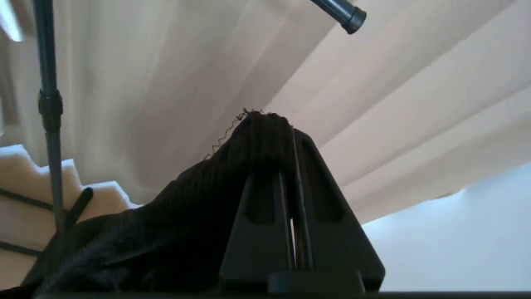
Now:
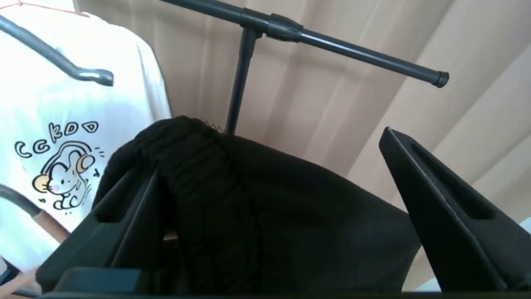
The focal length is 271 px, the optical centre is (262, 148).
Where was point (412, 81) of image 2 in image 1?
[341, 30]
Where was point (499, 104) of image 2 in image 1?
[424, 88]
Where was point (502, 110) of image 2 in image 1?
[424, 95]
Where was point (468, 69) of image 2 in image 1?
[406, 34]
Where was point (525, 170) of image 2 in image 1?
[423, 164]
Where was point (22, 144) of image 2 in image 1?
out of view
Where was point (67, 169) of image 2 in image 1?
out of view
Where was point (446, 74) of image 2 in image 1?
[364, 13]
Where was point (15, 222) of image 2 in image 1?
out of view
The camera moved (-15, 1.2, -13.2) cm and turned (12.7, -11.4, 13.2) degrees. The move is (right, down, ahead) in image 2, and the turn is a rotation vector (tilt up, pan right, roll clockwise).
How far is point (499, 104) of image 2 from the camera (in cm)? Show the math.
Match in image 1: (424, 88)
Lens distortion: too large to triangulate
Depth by eye ≈ 62.3 cm
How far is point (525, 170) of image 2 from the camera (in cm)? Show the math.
Match in image 1: (423, 164)
Lens distortion: too large to triangulate
Depth by eye ≈ 73.7 cm
